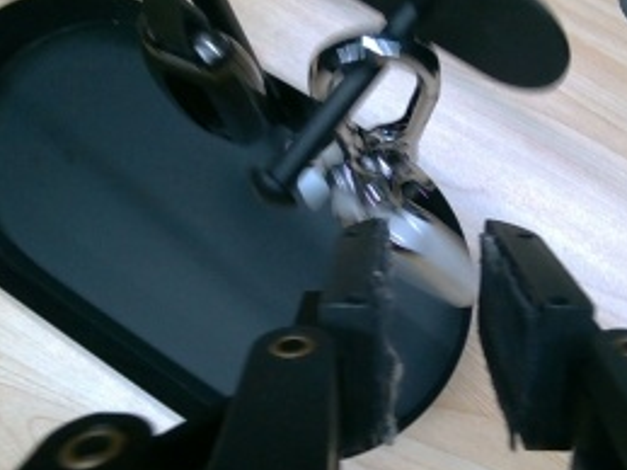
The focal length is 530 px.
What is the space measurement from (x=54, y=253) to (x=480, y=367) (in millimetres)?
228

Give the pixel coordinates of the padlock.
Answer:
[393,185]

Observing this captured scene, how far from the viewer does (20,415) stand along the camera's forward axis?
285mm

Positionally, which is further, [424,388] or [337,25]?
[337,25]

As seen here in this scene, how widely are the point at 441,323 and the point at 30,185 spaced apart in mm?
231

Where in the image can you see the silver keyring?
[383, 139]

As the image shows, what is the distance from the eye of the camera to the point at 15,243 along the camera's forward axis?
302 mm

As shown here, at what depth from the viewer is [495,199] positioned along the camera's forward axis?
10.45 inches

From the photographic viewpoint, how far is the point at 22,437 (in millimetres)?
283

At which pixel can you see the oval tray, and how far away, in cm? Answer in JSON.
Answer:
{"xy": [122, 221], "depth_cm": 29.4}

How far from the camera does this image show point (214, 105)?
16.5 cm

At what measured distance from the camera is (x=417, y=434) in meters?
0.249

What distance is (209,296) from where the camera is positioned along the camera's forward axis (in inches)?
10.93

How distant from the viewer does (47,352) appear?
0.289 meters

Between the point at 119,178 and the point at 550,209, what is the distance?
0.228m

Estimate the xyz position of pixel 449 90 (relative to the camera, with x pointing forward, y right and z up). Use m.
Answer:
(0.281, 0.074, 0.079)

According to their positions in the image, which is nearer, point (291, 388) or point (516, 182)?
point (291, 388)

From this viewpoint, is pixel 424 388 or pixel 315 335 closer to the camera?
pixel 315 335

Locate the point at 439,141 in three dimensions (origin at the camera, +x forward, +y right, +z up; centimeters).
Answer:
(27.5, 6.8, 5.0)

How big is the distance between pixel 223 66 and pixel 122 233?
0.549 ft
